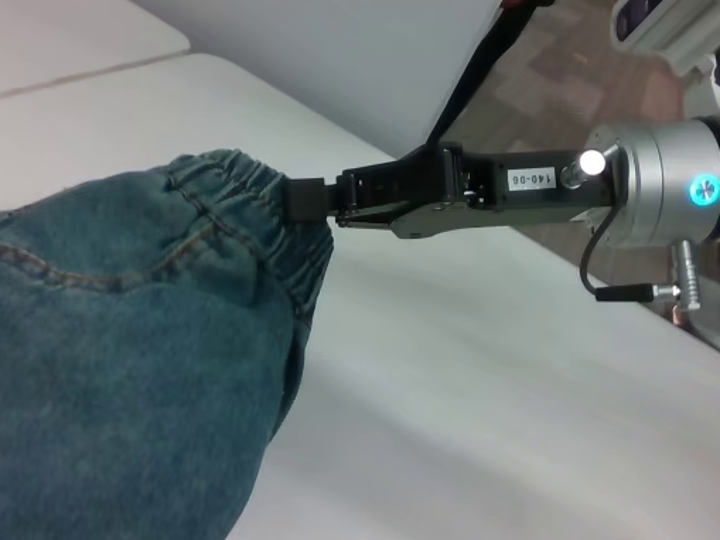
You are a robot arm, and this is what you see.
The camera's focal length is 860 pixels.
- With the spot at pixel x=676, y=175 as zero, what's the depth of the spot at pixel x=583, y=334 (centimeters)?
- about 23.7 cm
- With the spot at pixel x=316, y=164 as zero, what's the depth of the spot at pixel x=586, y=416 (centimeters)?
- about -12.1 cm
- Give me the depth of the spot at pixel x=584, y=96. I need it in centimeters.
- about 380.4 cm
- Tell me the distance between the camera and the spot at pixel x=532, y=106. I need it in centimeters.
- about 334.6 cm
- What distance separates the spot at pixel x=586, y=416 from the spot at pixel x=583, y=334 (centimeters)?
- about 9.2 cm
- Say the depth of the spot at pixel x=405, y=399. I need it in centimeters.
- about 42.0 cm
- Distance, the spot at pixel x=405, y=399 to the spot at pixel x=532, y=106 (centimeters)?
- about 307.7 cm
